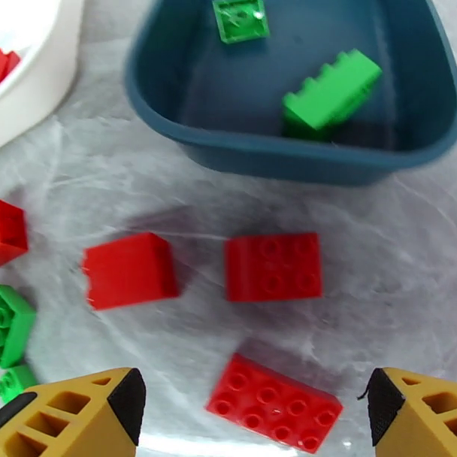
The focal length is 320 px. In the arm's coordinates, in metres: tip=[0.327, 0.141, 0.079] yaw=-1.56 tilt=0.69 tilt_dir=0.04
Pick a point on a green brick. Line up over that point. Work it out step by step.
Green brick: at (10, 316)
Going straight down, the gripper lands at: (260, 350)
Offset right in the picture ≈ -0.158 m
Offset up in the picture ≈ 0.008 m
Picture right, in the arm's axes = (cos(yaw), sin(yaw)) = (cos(-1.56), sin(-1.56)) = (0.011, -1.000)
Picture up, in the arm's axes = (-sin(yaw), cos(yaw)) = (1.000, 0.011)
Move = offset right · picture right + offset up · picture up = -0.158 · (0.011, -1.000) + 0.008 · (1.000, 0.011) = (0.006, 0.158) m
Goal = tip + move = (0.327, 0.141) + (0.006, 0.158) = (0.333, 0.299) m
Distance to move = √(0.006² + 0.158²) = 0.158 m
Lined up already (within 0.02 m)? 0.158 ≥ 0.02, so no
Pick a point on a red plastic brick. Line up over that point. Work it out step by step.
Red plastic brick: at (258, 398)
Going straight down, the gripper lands at: (260, 350)
Offset right in the picture ≈ -0.001 m
Offset up in the picture ≈ -0.021 m
Picture right, in the arm's axes = (cos(yaw), sin(yaw)) = (cos(-1.56), sin(-1.56)) = (0.011, -1.000)
Picture up, in the arm's axes = (-sin(yaw), cos(yaw)) = (1.000, 0.011)
Move = offset right · picture right + offset up · picture up = -0.001 · (0.011, -1.000) + (-0.021) · (1.000, 0.011) = (-0.021, 0.001) m
Goal = tip + move = (0.327, 0.141) + (-0.021, 0.001) = (0.306, 0.142) m
Distance to move = √((-0.021)² + 0.001²) = 0.021 m
Lined up already (within 0.02 m)? 0.021 ≥ 0.02, so no
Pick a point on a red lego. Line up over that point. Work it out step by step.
Red lego: at (128, 270)
Going straight down, the gripper lands at: (260, 350)
Offset right in the picture ≈ -0.061 m
Offset up in the picture ≈ 0.041 m
Picture right, in the arm's axes = (cos(yaw), sin(yaw)) = (cos(-1.56), sin(-1.56)) = (0.011, -1.000)
Picture up, in the arm's axes = (-sin(yaw), cos(yaw)) = (1.000, 0.011)
Move = offset right · picture right + offset up · picture up = -0.061 · (0.011, -1.000) + 0.041 · (1.000, 0.011) = (0.040, 0.061) m
Goal = tip + move = (0.327, 0.141) + (0.040, 0.061) = (0.367, 0.202) m
Distance to move = √(0.040² + 0.061²) = 0.073 m
Lined up already (within 0.02 m)? 0.073 ≥ 0.02, so no
